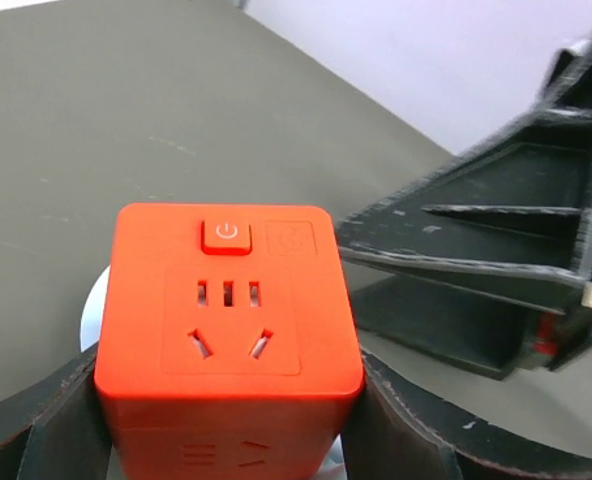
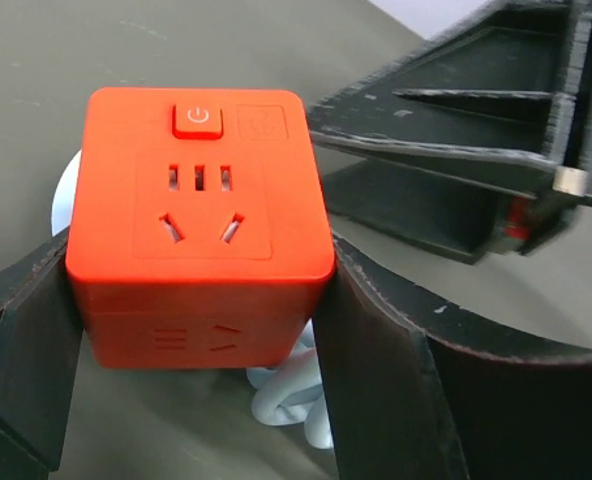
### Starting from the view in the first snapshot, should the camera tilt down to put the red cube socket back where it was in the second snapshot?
Yes

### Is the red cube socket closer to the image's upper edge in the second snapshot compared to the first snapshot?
Yes

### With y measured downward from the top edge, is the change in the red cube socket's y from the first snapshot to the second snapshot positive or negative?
Negative

